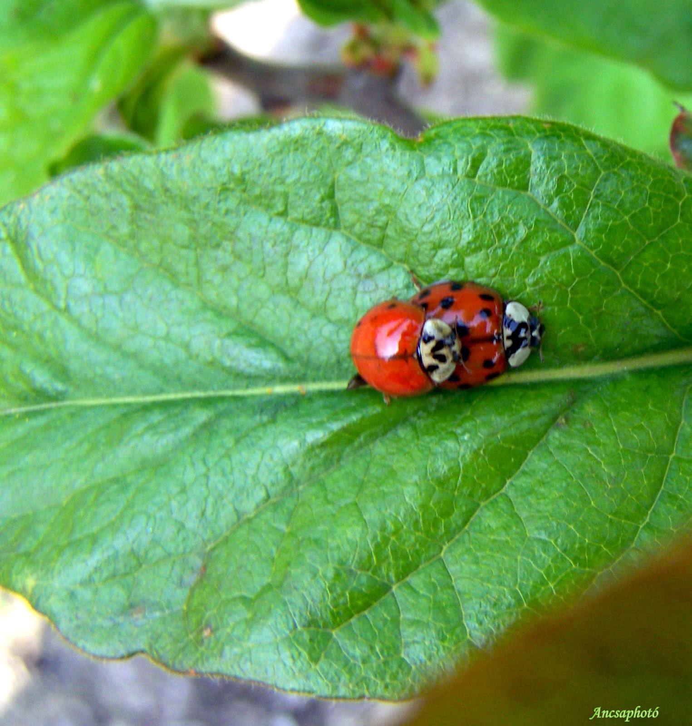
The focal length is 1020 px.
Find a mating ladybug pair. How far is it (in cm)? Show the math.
Position in the image: (441, 340)
Endpoints: (351, 355), (540, 322)
Apparent span = √((540 − 351)² + (355 − 322)²) = 192 px
Actual span ≈ 1.1 cm
Distance = focal length × actual span / apparent span = 1020 × 1.1 / 192 = 5.8 cm
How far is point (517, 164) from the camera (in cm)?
5.4
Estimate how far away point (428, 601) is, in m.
0.054
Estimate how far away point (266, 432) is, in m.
0.059
